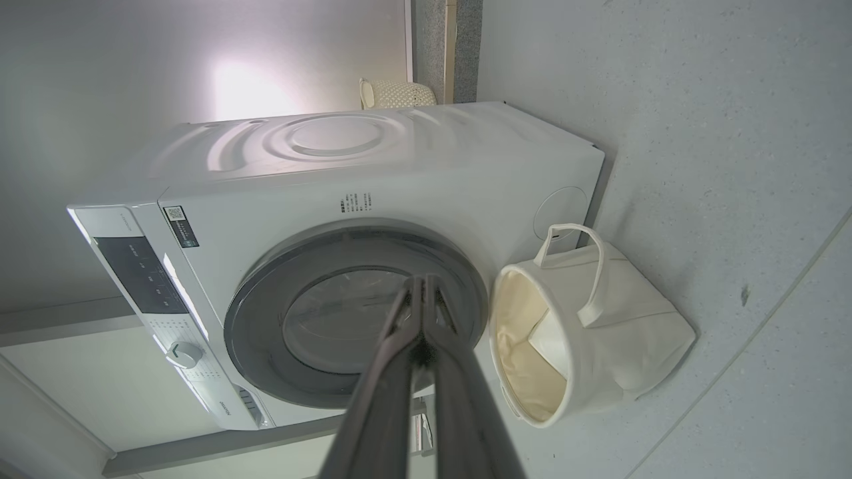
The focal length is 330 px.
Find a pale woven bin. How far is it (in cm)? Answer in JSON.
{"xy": [386, 94], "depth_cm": 105.8}
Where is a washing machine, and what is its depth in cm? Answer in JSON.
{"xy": [261, 228], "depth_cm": 48.5}
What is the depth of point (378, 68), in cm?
125.3
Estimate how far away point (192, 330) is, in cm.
55.9
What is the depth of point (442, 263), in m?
0.55
